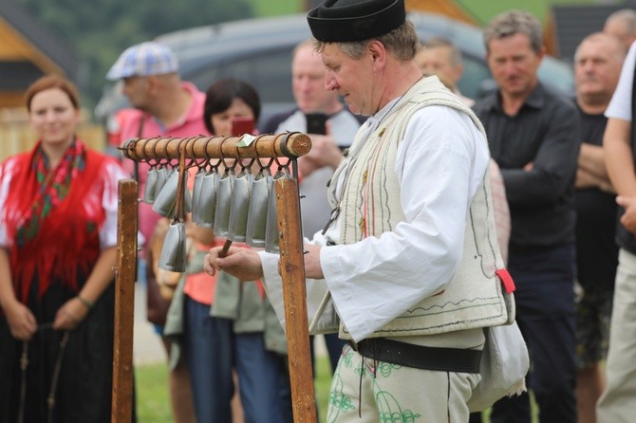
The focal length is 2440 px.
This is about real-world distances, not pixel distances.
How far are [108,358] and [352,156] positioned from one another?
416 centimetres

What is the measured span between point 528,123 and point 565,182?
38 cm

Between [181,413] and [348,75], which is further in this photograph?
[181,413]

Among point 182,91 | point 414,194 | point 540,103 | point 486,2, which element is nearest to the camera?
point 414,194

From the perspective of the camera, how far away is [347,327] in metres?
6.74

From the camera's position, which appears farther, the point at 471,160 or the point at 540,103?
the point at 540,103

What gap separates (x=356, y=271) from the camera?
264 inches

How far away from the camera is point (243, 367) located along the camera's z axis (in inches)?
411

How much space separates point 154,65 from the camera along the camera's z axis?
1271 centimetres

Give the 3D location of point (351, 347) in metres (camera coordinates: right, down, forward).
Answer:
(0.10, 0.42, 7.42)

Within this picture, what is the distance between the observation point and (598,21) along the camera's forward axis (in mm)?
40743

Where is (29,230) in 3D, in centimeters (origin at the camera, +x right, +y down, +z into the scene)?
(-131, 9, 1107)

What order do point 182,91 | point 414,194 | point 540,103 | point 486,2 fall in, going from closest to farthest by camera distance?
point 414,194
point 540,103
point 182,91
point 486,2

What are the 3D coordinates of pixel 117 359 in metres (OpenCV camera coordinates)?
(-0.66, 0.49, 7.97)

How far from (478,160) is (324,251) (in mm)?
507

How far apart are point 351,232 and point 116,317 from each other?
1.24 m

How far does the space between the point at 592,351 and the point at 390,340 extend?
5.32 metres

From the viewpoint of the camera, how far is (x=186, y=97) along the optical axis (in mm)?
12906

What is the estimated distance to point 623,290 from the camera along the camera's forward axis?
9954mm

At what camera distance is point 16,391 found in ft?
37.0

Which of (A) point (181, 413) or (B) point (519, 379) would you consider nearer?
(B) point (519, 379)

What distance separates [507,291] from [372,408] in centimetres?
57

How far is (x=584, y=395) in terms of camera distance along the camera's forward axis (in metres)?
12.4
